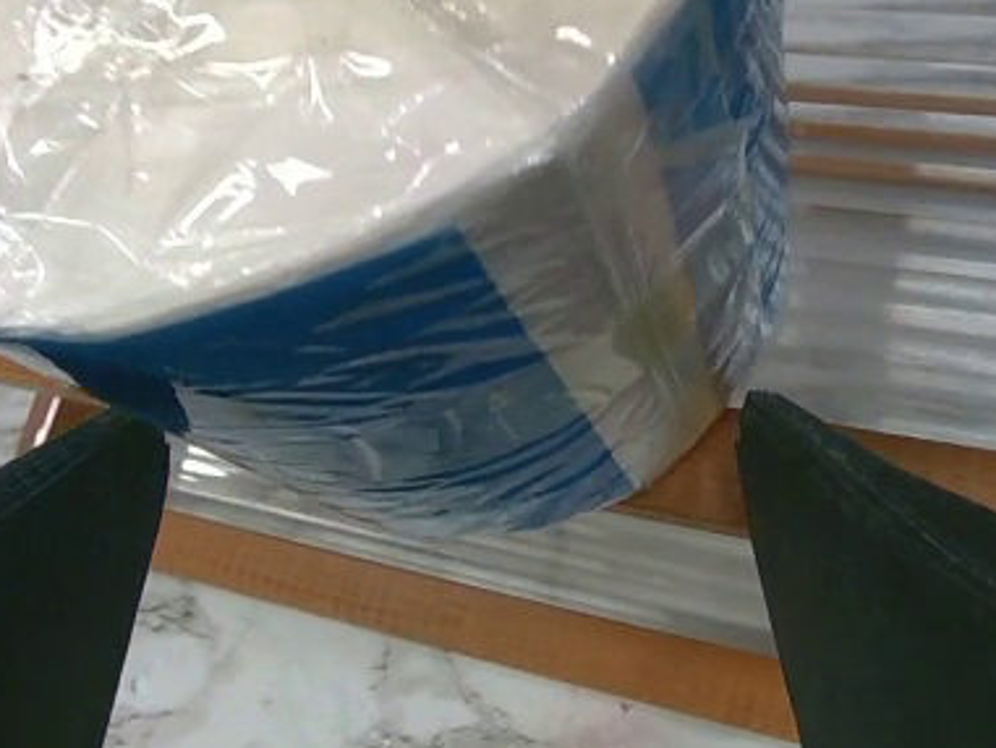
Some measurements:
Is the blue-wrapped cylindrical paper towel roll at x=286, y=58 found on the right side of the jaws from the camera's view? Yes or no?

no

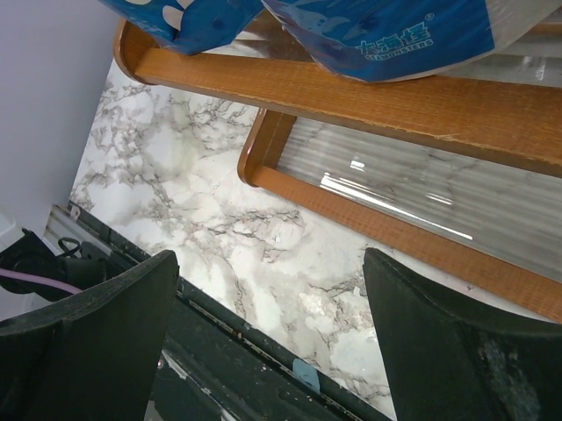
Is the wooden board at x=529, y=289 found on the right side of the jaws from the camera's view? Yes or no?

yes

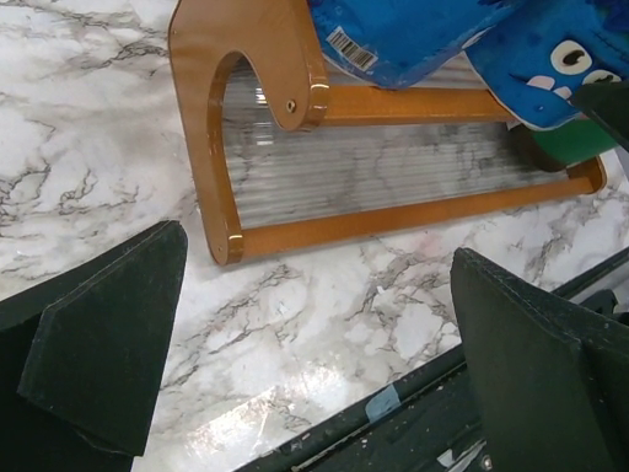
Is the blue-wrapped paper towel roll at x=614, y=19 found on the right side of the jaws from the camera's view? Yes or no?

yes

